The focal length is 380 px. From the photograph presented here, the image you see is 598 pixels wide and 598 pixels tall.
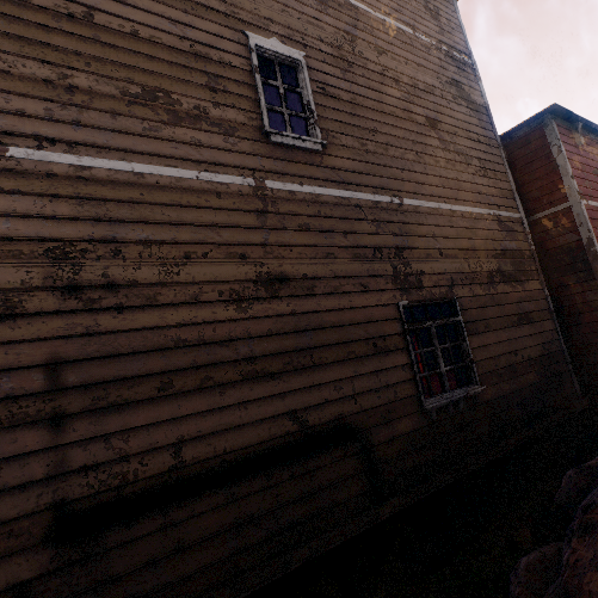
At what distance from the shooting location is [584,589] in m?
2.85

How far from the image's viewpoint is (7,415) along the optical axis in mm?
2925

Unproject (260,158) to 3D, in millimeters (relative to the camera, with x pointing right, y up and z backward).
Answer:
(-494, 1818, -4827)

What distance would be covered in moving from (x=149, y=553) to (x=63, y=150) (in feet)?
12.0

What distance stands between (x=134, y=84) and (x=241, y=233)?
2.00 meters

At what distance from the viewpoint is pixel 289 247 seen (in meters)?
4.75

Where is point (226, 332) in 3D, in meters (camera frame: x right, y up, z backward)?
(-0.77, -0.34, -4.03)

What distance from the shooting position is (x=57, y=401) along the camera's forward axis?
3.12m

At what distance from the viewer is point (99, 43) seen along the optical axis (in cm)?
398

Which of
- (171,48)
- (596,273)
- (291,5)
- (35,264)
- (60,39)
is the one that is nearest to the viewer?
(35,264)

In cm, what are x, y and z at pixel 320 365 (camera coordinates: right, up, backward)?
(25, -79, -460)

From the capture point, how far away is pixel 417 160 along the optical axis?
6727 millimetres

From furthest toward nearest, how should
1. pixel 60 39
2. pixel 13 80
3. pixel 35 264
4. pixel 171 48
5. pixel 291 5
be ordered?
pixel 291 5
pixel 171 48
pixel 60 39
pixel 13 80
pixel 35 264

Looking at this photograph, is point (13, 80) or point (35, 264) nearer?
point (35, 264)

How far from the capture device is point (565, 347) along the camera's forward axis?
803 cm

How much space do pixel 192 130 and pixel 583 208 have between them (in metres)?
8.11

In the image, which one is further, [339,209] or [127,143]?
[339,209]

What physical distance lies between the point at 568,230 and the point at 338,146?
19.3 ft

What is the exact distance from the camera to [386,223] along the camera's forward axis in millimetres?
5874

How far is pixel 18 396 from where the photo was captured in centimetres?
299

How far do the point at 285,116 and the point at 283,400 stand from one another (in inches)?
152

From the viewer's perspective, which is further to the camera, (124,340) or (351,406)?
(351,406)

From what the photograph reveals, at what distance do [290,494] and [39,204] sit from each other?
3666 mm
